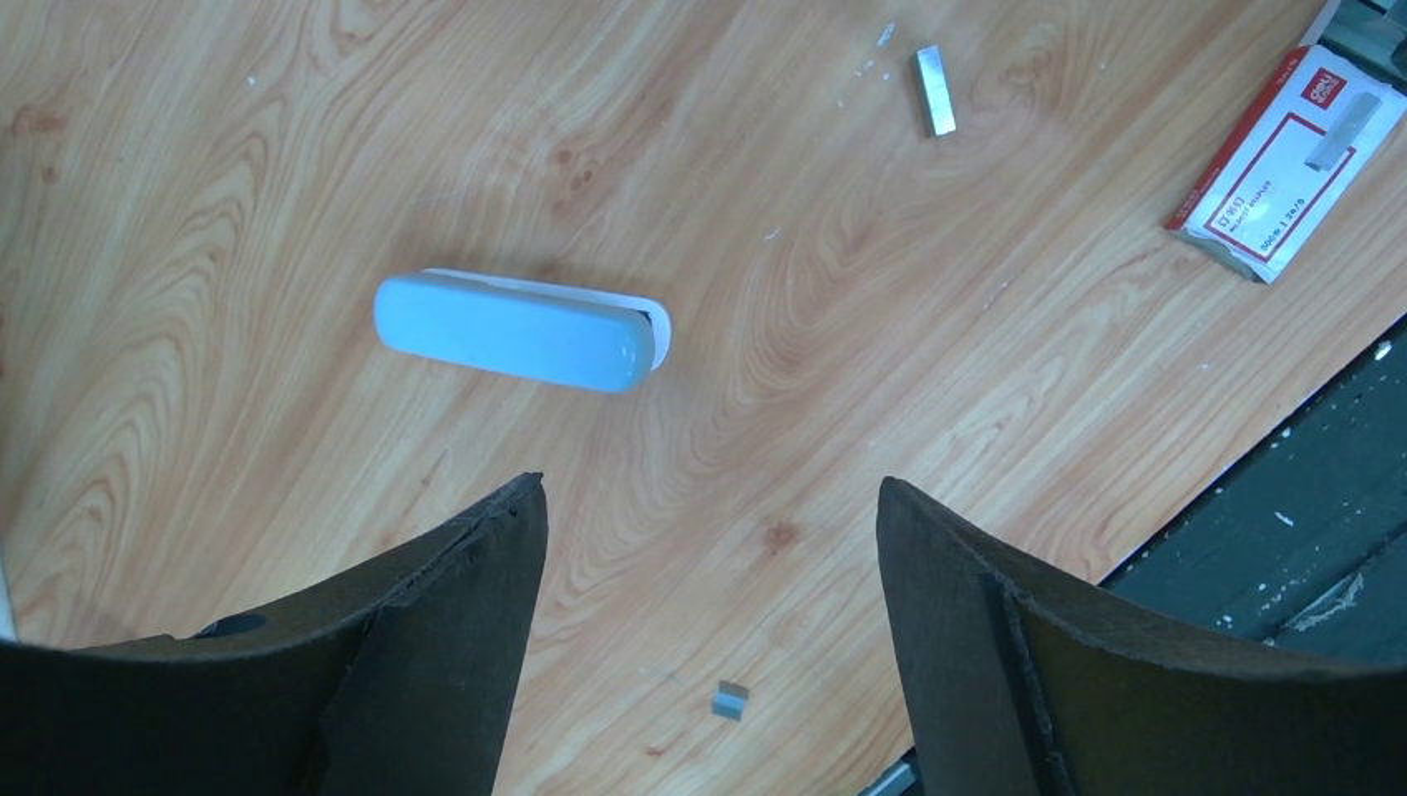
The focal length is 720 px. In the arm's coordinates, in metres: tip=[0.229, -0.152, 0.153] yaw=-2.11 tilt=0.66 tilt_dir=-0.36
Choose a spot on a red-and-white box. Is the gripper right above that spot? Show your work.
Red-and-white box: at (1321, 116)
Going straight down, the gripper lands at: (758, 362)
Error right in the image ≈ 0.184 m
Error up in the image ≈ 0.093 m
Image right, in the arm's axes = (cos(yaw), sin(yaw)) = (cos(-2.11), sin(-2.11)) = (-0.513, -0.858)
Image up, in the arm's axes = (-sin(yaw), cos(yaw)) = (0.858, -0.513)
Move = error right × image right + error up × image up = 0.184 × (-0.513, -0.858) + 0.093 × (0.858, -0.513) = (-0.015, -0.206) m
Goal = tip + move = (0.229, -0.152) + (-0.015, -0.206) = (0.214, -0.358) m
Length of the move = √((-0.015)² + (-0.206)²) = 0.207 m
Lined up (within 0.02 m)? 0.207 ≥ 0.02, so no
